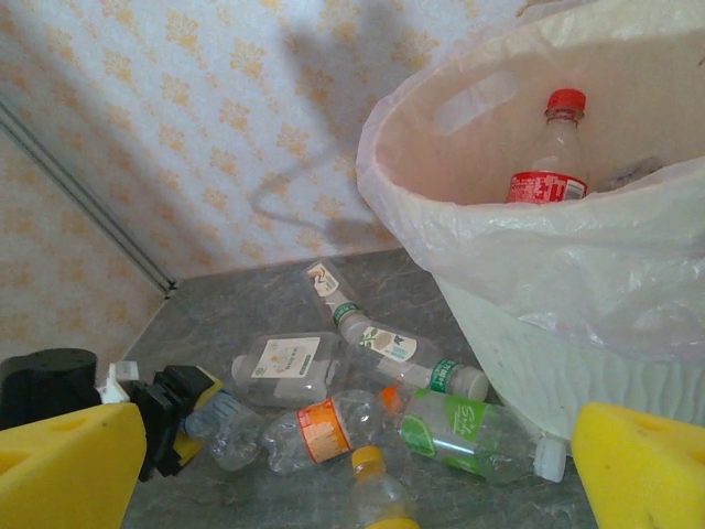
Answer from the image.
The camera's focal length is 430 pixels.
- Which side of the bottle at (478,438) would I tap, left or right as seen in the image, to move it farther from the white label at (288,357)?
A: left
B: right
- A: left
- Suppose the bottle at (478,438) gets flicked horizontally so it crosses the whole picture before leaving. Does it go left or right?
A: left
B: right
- A: left
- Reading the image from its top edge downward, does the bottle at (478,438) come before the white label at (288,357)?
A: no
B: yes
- A: no
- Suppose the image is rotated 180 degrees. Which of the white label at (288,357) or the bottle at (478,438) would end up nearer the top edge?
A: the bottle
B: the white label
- A: the bottle
